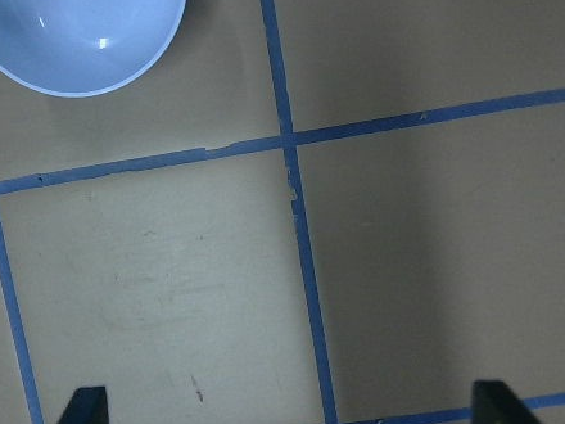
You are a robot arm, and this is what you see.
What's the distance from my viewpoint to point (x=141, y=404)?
491 mm

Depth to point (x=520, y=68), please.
446 mm

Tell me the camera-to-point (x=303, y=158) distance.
457 mm

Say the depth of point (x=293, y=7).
436 mm

